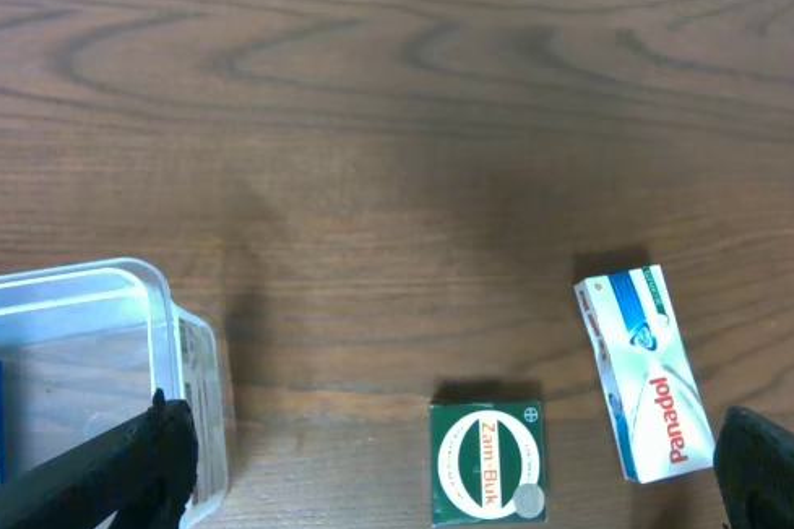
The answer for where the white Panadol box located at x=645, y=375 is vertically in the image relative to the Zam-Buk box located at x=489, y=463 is up.
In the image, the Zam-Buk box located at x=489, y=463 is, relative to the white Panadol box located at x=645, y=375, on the left.
